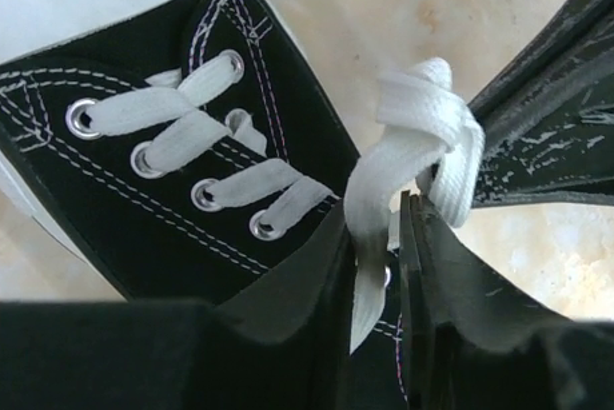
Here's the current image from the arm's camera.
Input: At what distance from the camera does the shoe at pixel (148,120) appear? Reply in plain English.
Output: Approximately 13.6 centimetres.
Input: With respect to the gripper, is the shoe at pixel (148,120) located on the left or on the right? Reply in plain English.
Output: Left for the shoe at pixel (148,120).
